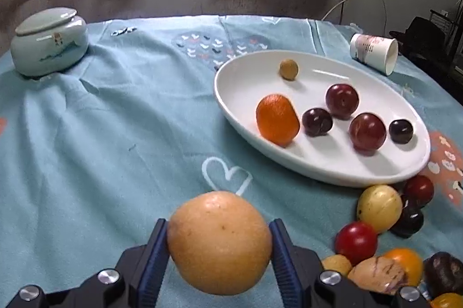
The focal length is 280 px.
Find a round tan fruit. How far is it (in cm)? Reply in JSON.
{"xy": [219, 242], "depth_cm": 9.7}
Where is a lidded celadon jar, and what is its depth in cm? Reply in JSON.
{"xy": [48, 43], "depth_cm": 32.1}
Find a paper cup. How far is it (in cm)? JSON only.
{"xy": [373, 51], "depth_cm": 41.8}
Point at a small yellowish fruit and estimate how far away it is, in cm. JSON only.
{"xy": [289, 68], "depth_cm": 35.0}
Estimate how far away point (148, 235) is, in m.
0.18
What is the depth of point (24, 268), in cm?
14.7
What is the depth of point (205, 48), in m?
0.42
